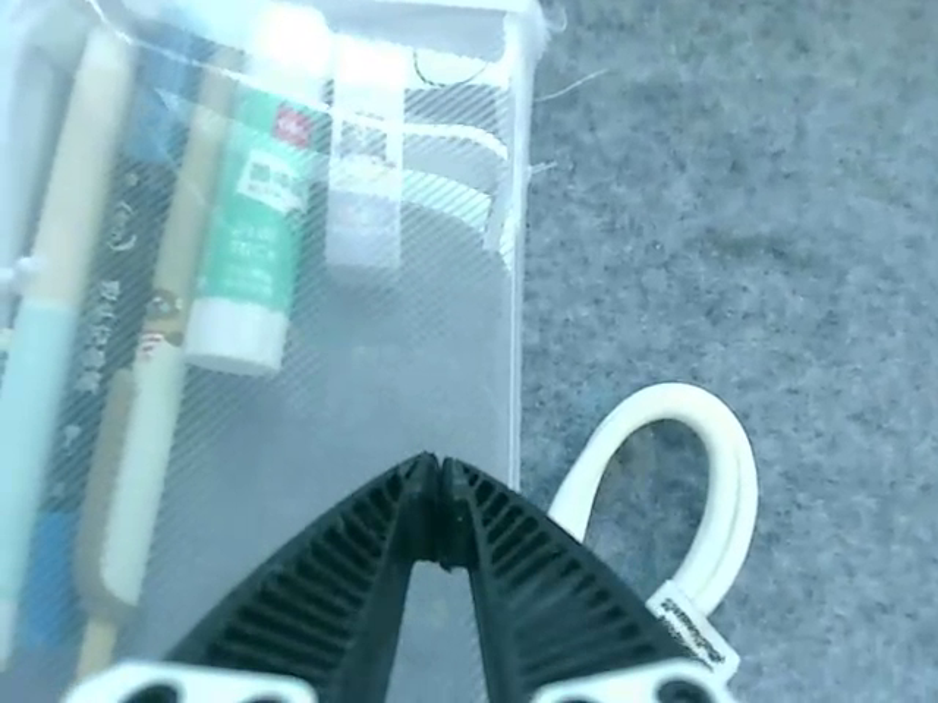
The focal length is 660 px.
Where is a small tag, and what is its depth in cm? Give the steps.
Pixel: (692, 626)
Endpoints: (658, 591), (734, 673)
Size in the image = sqrt((734 - 658)^2 + (673 - 591)^2) = 112 px
True size ≈ 2.5 cm
Distance from the camera = focal length * true size / size in the image = 660 * 2.5 / 112 = 14.7 cm
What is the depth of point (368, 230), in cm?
14.7
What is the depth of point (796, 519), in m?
0.155
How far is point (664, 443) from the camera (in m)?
0.155
